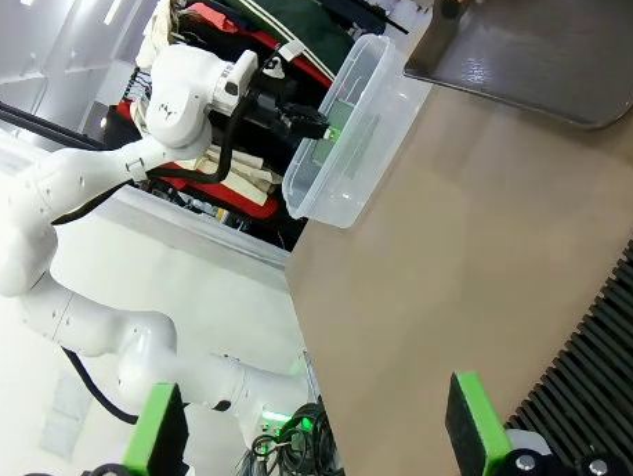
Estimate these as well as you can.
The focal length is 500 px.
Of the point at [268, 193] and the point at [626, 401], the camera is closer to the point at [626, 401].
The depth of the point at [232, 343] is 7 feet.
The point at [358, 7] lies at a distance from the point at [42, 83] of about 9 feet.
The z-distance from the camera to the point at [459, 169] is 2 feet.
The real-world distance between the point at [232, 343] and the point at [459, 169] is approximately 5 feet.
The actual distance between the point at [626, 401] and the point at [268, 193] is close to 6 feet.
